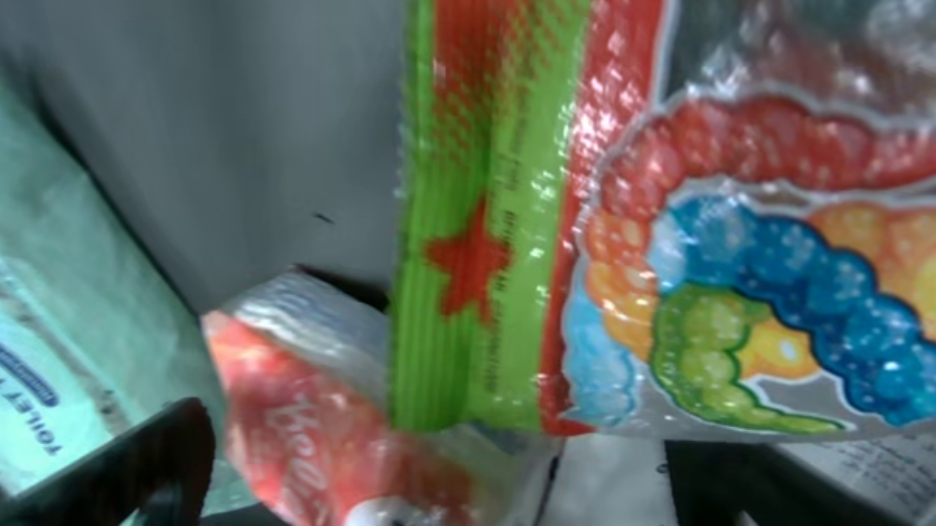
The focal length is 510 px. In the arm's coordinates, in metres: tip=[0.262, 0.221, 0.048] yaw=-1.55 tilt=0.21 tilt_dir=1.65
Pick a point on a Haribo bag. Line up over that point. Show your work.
Haribo bag: pixel (666, 283)
Going straight down, the gripper lands at: (437, 426)
Gap right in the picture ~ 0.029 m
Gap up in the picture ~ 0.045 m
Picture right, in the arm's axes = (cos(yaw), sin(yaw)) = (cos(-1.55), sin(-1.55)) = (0.021, -1.000)
Picture up, in the arm's axes = (-sin(yaw), cos(yaw)) = (1.000, 0.021)
Move = gap right * picture right + gap up * picture up = 0.029 * (0.021, -1.000) + 0.045 * (1.000, 0.021) = (0.046, -0.028) m
Target = tip + move = (0.262, 0.221) + (0.046, -0.028) = (0.308, 0.193) m
Length of the move = sqrt(0.046**2 + (-0.028)**2) = 0.054 m
Lined up to begin with (within 0.02 m)? 0.054 >= 0.02, so no
